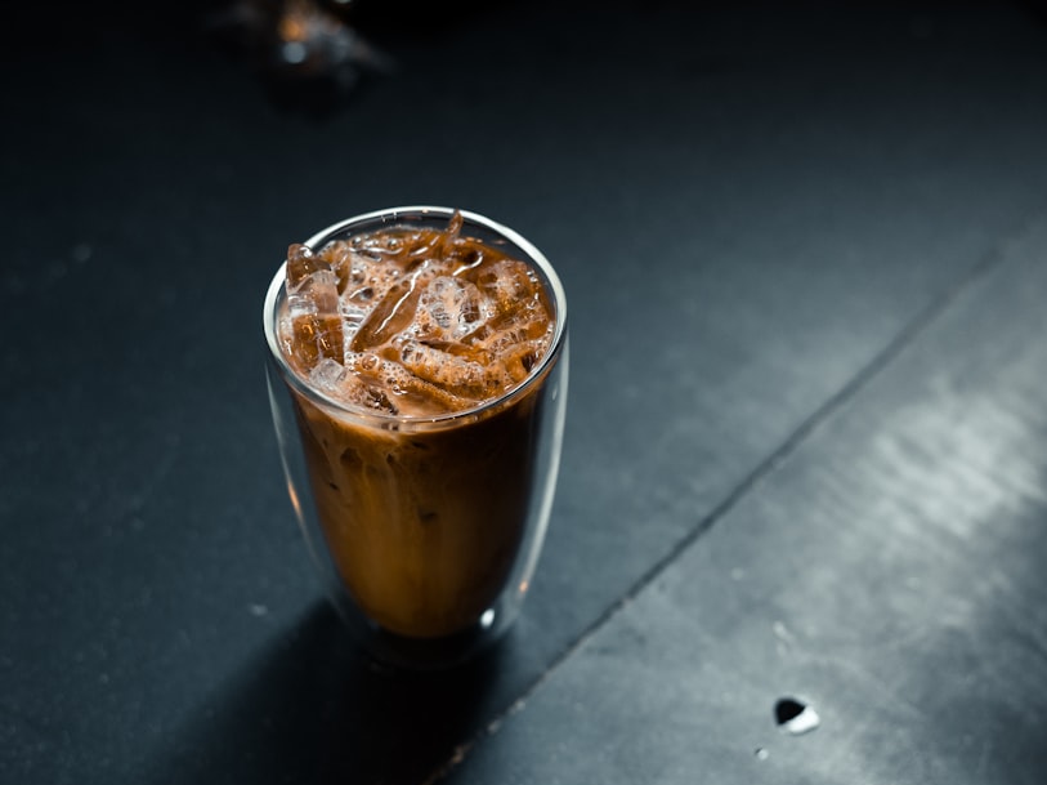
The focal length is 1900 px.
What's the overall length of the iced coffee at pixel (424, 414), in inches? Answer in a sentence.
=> Lengthwise, the iced coffee at pixel (424, 414) comes in at around 5 inches.
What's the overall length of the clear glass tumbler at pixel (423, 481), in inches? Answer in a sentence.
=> Lengthwise, the clear glass tumbler at pixel (423, 481) comes in at around 5 inches.
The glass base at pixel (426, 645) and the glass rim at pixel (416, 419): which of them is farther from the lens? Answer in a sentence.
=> Between the glass rim at pixel (416, 419) and the glass base at pixel (426, 645), the one that lies farther from the camera is the glass base.
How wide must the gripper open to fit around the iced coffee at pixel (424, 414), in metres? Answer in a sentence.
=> A gripper closing on the iced coffee at pixel (424, 414) needs an opening of about 0.07 metres.
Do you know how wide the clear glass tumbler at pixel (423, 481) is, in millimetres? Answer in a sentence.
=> The clear glass tumbler at pixel (423, 481) has a width of 78 millimetres.
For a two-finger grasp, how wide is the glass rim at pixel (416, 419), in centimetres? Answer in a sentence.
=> The physical width of the glass rim at pixel (416, 419) comes out to 8 centimetres.
